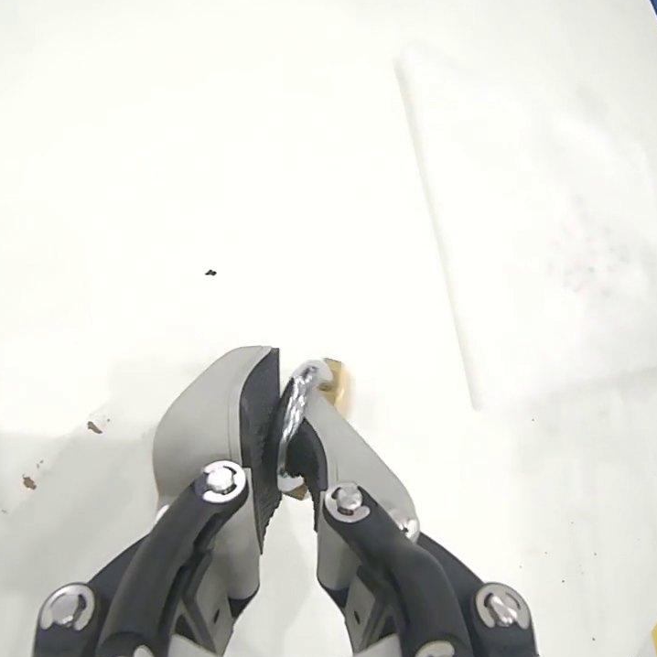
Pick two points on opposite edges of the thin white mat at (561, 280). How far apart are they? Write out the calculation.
Real size: about 20.5 cm
Endpoints: (518, 91), (585, 385)
Size in the image = sqrt((585 - 518)^2 + (385 - 91)^2) = 302 px
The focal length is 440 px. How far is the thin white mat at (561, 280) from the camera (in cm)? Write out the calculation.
Depth = focal length * real size / size in the image = 440 * 20.5 / 302 = 29.9 cm
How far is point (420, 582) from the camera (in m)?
0.074
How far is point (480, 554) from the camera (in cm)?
21.8
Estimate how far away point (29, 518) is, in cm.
12.6
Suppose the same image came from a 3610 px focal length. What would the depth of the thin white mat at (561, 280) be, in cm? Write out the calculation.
Depth = focal length * real size / size in the image = 3610 * 20.5 / 302 = 245.0 cm
